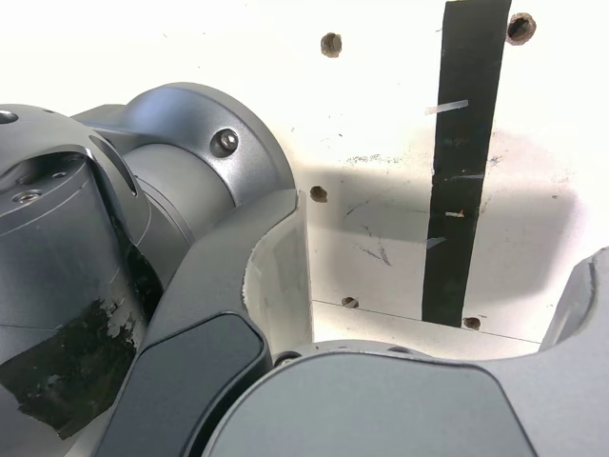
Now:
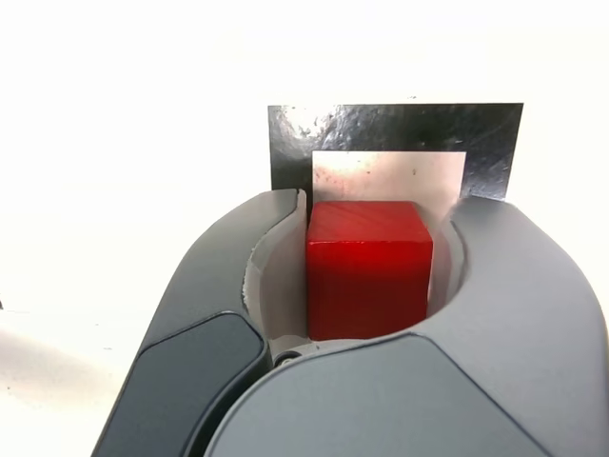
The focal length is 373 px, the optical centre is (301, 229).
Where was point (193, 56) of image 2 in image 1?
out of view
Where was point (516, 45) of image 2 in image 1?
out of view
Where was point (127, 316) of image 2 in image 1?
out of view
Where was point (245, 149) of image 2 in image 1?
out of view
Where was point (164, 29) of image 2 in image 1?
out of view
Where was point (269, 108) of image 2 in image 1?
out of view
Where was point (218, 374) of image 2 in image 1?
on the gripper
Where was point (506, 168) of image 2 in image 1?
out of view
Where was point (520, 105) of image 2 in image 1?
out of view
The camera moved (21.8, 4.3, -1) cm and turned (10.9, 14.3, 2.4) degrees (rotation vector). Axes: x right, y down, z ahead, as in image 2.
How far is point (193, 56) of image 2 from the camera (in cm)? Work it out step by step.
In image 1: out of view, so can't triangulate
Depth: about 14.7 cm
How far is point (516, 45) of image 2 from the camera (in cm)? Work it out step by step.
In image 1: out of view, so can't triangulate
Depth: about 13.2 cm
